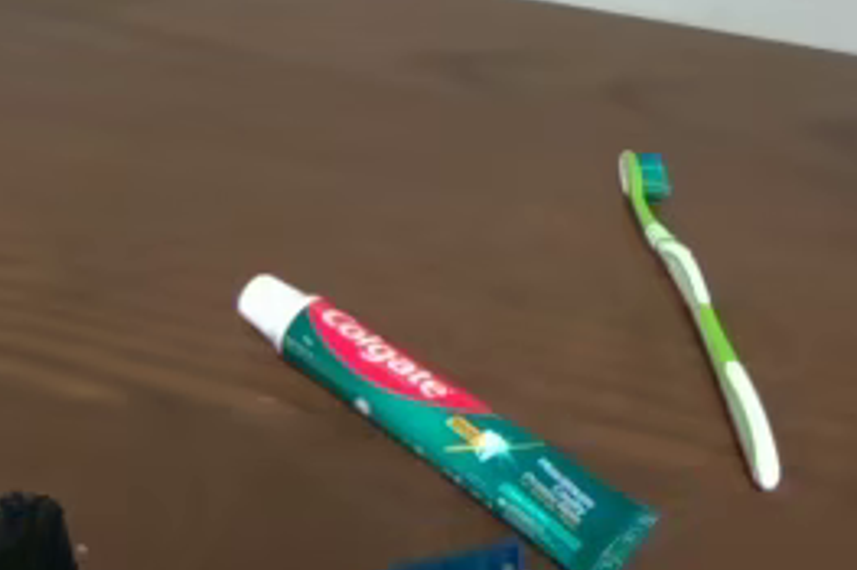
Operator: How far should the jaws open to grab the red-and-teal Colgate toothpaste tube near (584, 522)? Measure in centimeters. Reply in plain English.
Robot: A grasp on the red-and-teal Colgate toothpaste tube near (584, 522) requires a jaw opening of about 2.2 cm.
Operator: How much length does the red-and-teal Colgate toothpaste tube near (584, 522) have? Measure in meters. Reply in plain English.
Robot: The estimated length of the red-and-teal Colgate toothpaste tube near (584, 522) is 0.144 m.
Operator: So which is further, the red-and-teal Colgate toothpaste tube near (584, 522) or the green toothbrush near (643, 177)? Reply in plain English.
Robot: In this photo, of the red-and-teal Colgate toothpaste tube near (584, 522) and the green toothbrush near (643, 177), the more distant one is the green toothbrush.
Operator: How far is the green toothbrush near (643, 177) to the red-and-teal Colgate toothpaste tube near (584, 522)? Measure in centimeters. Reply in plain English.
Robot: In the real scene, the green toothbrush near (643, 177) and the red-and-teal Colgate toothpaste tube near (584, 522) are separated by 18.6 cm, point to point.
